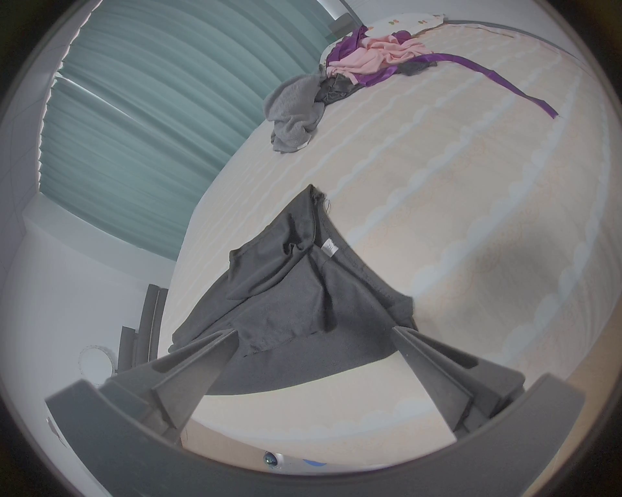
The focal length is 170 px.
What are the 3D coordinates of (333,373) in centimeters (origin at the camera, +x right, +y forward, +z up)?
(1.8, 11.4, -9.8)

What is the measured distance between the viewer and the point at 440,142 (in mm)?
133

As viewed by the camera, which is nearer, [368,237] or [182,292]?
[368,237]

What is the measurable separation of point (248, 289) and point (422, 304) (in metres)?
0.195

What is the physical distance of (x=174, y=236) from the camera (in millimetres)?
1830

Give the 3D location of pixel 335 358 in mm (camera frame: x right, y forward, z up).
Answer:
(19, 117, -85)

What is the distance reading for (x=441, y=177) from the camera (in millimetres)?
124

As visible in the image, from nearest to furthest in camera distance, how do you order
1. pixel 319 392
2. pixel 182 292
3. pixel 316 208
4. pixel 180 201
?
pixel 319 392
pixel 316 208
pixel 182 292
pixel 180 201

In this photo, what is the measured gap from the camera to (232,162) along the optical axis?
0.925m

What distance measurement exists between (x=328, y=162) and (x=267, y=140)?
1.496ft

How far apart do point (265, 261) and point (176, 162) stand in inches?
69.80

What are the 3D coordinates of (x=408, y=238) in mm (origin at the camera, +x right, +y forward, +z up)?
(83, 129, 9)

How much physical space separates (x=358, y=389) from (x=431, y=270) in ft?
0.348

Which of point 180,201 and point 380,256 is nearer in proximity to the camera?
point 380,256

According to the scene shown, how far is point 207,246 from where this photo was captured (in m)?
0.487

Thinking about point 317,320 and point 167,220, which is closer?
point 317,320

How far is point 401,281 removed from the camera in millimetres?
121

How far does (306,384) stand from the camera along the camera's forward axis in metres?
0.128

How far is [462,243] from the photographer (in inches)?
3.90

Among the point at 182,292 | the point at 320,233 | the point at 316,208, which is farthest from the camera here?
the point at 182,292

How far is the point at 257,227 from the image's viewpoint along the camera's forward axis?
30.5cm

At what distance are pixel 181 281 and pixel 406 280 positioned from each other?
82.8cm

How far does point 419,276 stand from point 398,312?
0.102 ft
